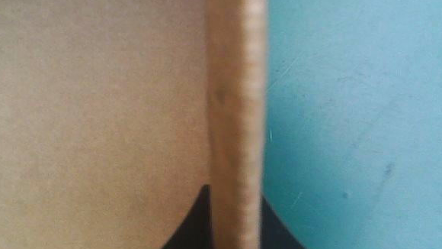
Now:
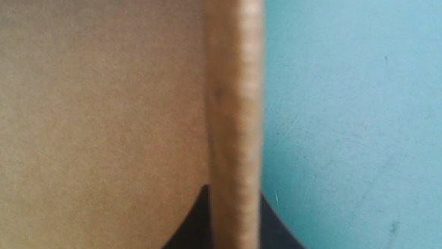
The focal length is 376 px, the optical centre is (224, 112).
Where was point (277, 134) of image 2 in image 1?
[277, 70]
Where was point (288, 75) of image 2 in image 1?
[293, 7]
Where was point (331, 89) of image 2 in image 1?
[337, 24]
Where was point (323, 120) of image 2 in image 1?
[326, 57]
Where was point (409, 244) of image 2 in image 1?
[403, 186]
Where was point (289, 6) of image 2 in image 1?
out of view
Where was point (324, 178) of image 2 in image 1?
[321, 117]
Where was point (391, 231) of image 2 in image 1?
[385, 173]
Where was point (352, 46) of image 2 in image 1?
out of view
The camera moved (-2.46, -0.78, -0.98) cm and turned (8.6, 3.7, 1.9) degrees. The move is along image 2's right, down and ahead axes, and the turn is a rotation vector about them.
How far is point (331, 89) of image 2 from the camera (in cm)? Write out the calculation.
Same point in image 1: (337, 24)
Lens distortion: small
With the camera's turn undone = (337, 24) rotated by (-8.6, -3.7, -1.9) degrees = (307, 80)
Shift in x = 307 - 331 = -24 px
Pixels from centre = 307 - 224 = 83 px
Depth = (focal length × move right - pixels from centre × move ahead) / shift = (376 × (-2.46) - 83 × (-0.98)) / (-24) = (-924.96 - (-81.34)) / (-24) = -843.62 / (-24) = 35.2 cm
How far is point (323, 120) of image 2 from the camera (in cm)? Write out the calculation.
Same point in image 1: (326, 57)
Lens distortion: small
With the camera's turn undone = (326, 57) rotated by (-8.6, -3.7, -1.9) degrees = (298, 111)
Shift in x = 298 - 323 = -25 px
Pixels from centre = 298 - 224 = 74 px
Depth = (focal length × move right - pixels from centre × move ahead) / shift = (376 × (-2.46) - 74 × (-0.98)) / (-25) = (-924.96 - (-72.52)) / (-25) = -852.44 / (-25) = 34.1 cm
